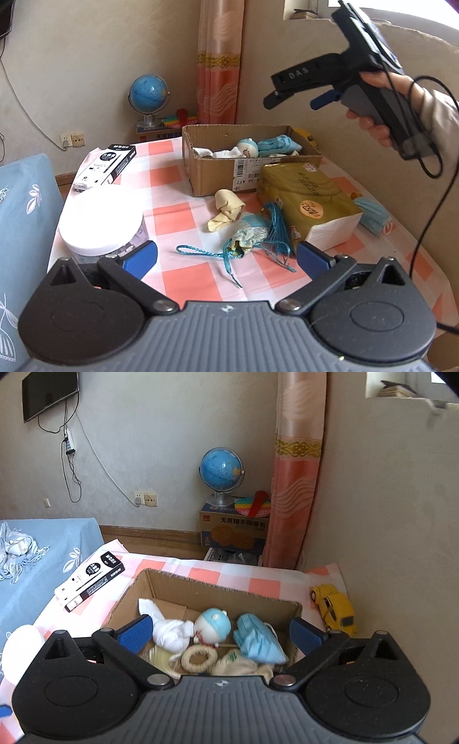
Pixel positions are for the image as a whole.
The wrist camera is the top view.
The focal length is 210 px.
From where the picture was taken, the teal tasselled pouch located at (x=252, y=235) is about 10.1 in away.
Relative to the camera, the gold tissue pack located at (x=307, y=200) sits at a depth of 9.7 in.
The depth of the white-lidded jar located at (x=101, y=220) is 7.5 in.
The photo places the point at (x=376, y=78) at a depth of 5.8 in.
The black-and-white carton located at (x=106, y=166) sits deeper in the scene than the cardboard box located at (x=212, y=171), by 2.0 in.
